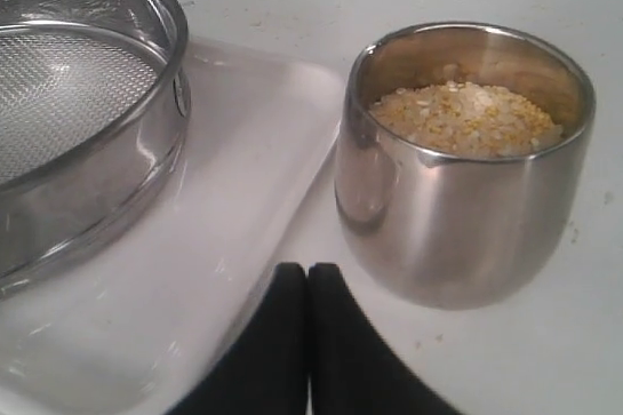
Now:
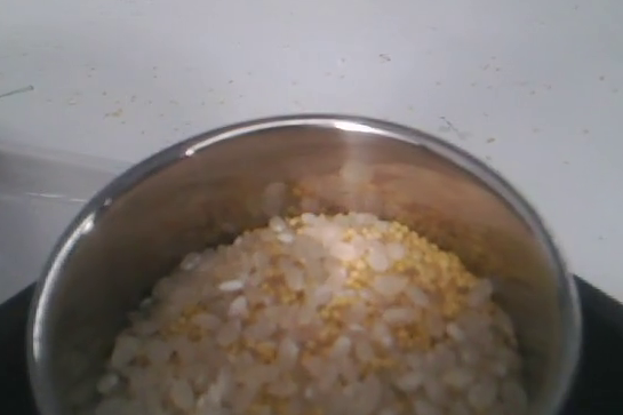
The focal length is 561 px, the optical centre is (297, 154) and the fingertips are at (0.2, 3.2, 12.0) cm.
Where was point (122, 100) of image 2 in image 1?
[260, 15]
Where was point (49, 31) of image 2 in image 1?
out of view
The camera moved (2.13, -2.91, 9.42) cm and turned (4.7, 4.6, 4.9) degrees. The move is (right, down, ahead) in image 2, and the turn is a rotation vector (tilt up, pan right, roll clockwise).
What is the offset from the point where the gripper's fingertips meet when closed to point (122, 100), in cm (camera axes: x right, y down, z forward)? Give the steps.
Match in image 1: (260, 15)
Lens distortion: small
Without the rotation = (260, 15) rotated by (-4.7, -4.6, -4.9) degrees = (206, 67)
Shift in x = 206 − 122 = 84 px
Pixels from centre = 206 − 297 = -91 px
Depth = (focal length × move right − pixels from centre × move ahead) ÷ shift = (561 × 2.13 − (-91) × 9.42) ÷ 84 = (1194.93 − (-857.22)) ÷ 84 = 2052.15 ÷ 84 = 24.4 cm
Right of the camera = (x − centre x) × depth ÷ focal length = (122 − 297) × 24.4 ÷ 561 = -7.6 cm
Down from the camera = (y − centre y) × depth ÷ focal length = (100 − 154) × 24.4 ÷ 561 = -2.3 cm
Offset = (right, down, depth) − fingertips = (-7.6, -2.3, 24.4) − (0.2, 3.2, 12.0) = (-7.8, -5.5, 12.4) cm
Would closing now pinch that exact spot? no
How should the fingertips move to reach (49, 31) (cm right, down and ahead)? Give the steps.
Match in image 1: out of view, so can't triangulate
Estimated depth ≈ 31.2 cm
Right of the camera ≈ -13.6 cm
Down from the camera ≈ -6.8 cm
Offset = (right, down, depth) − fingertips = (-13.6, -6.8, 31.2) − (0.2, 3.2, 12.0) = (-13.8, -10.0, 19.2) cm
Would closing now pinch that exact spot? no
